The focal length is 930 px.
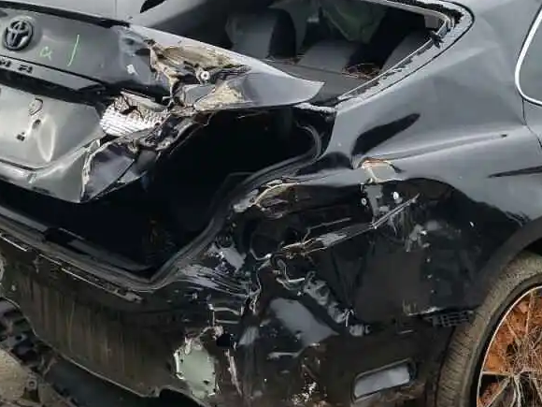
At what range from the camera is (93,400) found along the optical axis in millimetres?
3150

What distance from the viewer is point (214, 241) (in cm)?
251

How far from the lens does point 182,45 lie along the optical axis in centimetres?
266

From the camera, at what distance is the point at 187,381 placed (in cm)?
260

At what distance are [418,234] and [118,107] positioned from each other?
35.6 inches

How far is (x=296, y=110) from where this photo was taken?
256cm

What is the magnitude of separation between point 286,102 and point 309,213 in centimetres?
30

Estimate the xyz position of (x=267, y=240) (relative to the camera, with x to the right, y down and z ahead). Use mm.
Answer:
(-7, 99, 2467)

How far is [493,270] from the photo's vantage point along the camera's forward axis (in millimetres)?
2870

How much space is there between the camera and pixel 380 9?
357 centimetres

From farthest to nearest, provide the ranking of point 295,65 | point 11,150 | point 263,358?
point 295,65
point 11,150
point 263,358

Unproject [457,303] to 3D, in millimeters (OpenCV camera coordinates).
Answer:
(563, 302, 2782)

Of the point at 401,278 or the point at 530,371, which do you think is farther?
the point at 530,371

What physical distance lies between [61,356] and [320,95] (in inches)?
53.5

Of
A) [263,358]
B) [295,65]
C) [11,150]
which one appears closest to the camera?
[263,358]

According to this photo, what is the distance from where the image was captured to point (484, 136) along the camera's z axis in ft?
9.65

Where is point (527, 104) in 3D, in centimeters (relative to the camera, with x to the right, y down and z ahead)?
(88, -34, 315)

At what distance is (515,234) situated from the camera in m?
2.92

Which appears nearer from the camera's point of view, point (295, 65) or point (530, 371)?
point (530, 371)

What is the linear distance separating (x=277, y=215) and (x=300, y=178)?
0.12m

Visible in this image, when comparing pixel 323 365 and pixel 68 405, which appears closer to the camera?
pixel 323 365

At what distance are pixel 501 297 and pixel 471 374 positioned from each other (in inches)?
10.6

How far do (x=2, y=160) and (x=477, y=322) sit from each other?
155 centimetres
